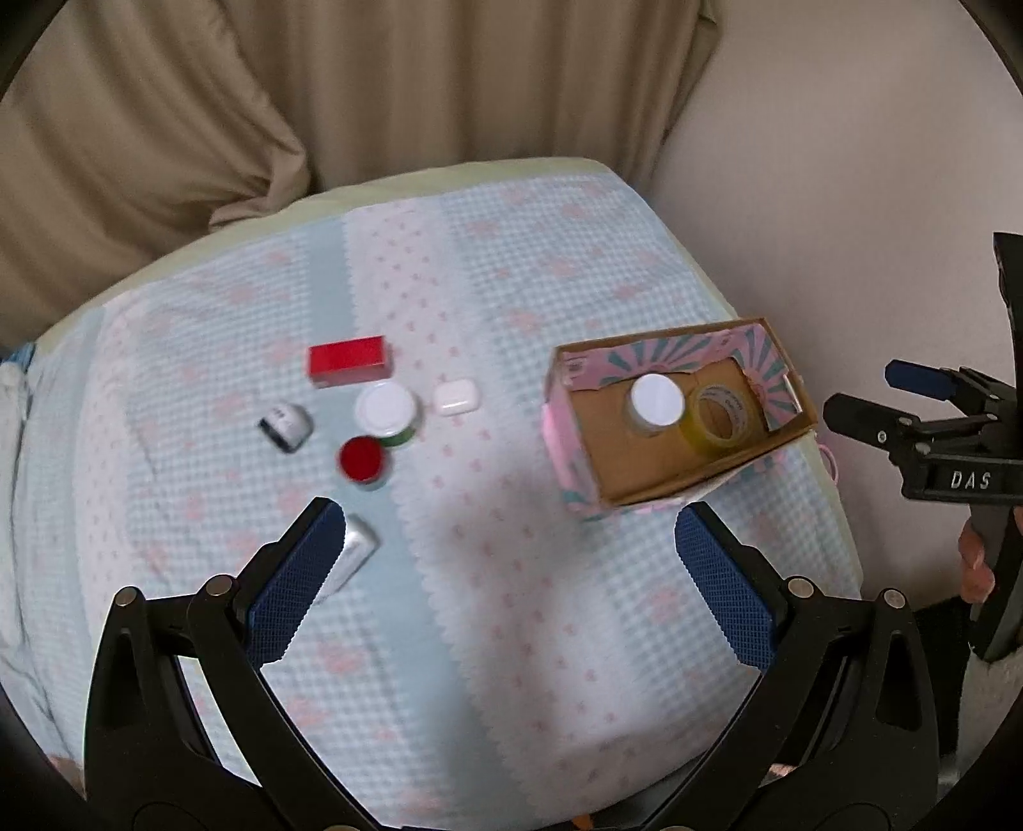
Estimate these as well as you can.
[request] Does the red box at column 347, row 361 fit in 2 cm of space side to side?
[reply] no
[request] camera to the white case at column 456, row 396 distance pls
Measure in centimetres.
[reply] 46.5 cm or so.
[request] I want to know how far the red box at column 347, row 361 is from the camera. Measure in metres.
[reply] The depth is 0.445 m.
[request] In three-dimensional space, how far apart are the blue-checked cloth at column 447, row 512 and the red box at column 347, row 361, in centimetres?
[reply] It's about 21.4 cm.
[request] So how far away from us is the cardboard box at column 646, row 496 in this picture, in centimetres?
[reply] Close to 33.8 cm.
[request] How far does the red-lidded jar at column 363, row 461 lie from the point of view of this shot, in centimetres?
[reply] Roughly 39.5 cm from the viewpoint.
